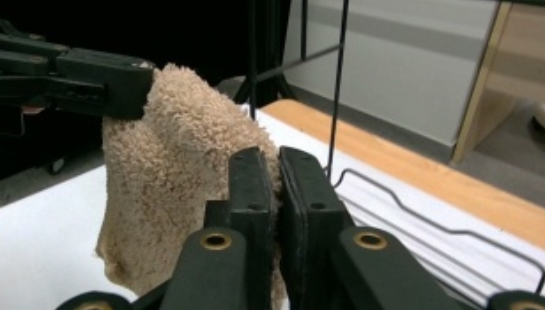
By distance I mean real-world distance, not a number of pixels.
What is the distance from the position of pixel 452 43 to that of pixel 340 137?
0.988 metres

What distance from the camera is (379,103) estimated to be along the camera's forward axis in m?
1.675

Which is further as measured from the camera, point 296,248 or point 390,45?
point 390,45

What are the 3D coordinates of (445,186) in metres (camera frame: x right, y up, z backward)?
(0.217, -0.040, -0.510)

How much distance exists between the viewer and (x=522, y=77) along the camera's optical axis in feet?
4.300

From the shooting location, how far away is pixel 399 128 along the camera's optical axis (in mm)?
1655

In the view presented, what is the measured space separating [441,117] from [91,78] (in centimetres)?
154.0

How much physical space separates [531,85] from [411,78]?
0.380m

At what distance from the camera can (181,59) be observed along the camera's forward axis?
1.570 m

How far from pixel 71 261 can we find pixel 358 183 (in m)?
0.337

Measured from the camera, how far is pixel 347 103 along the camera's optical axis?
5.873 feet

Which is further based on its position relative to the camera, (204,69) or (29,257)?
(204,69)

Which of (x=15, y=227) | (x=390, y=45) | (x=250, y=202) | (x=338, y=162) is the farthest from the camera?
(x=390, y=45)

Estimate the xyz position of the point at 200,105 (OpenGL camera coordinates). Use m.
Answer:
(-0.029, 0.020, -0.151)

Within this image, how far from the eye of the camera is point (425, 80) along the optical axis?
1496 mm

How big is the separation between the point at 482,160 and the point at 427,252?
4.517ft

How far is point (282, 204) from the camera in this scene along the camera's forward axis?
9.5 centimetres

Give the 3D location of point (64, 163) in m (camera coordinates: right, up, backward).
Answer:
(-0.907, -0.038, -1.596)

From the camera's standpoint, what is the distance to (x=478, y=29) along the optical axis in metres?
1.304

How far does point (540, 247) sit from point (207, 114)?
0.429m

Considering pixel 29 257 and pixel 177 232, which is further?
pixel 29 257

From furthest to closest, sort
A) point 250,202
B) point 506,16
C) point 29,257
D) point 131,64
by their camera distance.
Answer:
1. point 506,16
2. point 29,257
3. point 131,64
4. point 250,202

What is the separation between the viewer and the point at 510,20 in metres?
1.272
